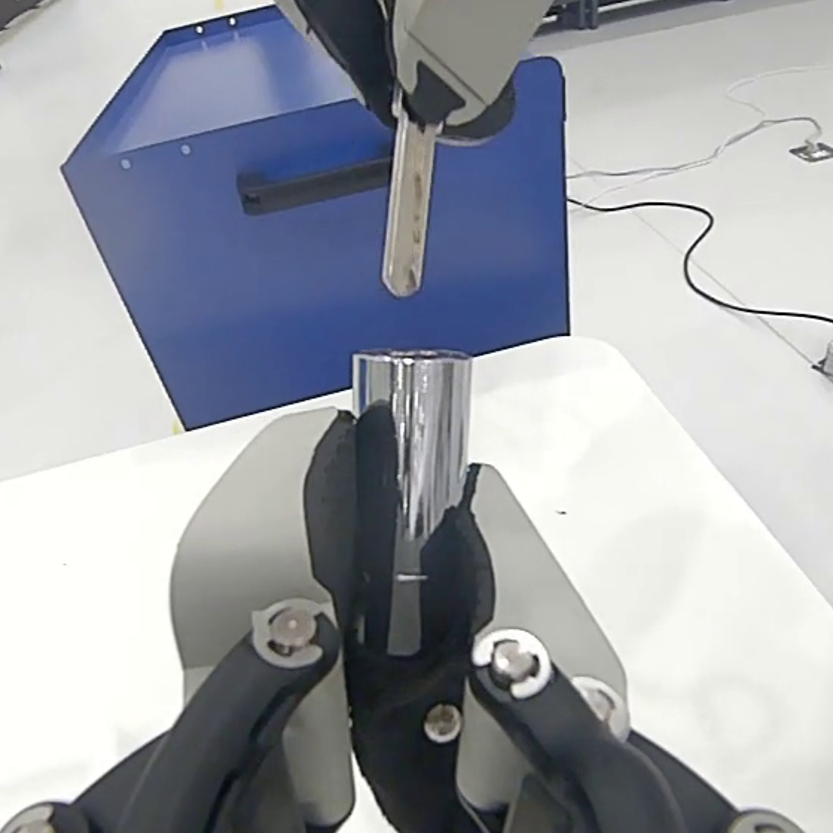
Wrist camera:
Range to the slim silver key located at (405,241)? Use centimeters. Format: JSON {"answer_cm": 11.6}
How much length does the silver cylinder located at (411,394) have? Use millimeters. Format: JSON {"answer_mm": 48}
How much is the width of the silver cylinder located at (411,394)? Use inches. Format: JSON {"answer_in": 0.6}
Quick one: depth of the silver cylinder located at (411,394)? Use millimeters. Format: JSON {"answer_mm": 116}
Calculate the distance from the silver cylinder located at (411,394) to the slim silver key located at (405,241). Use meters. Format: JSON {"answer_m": 0.025}
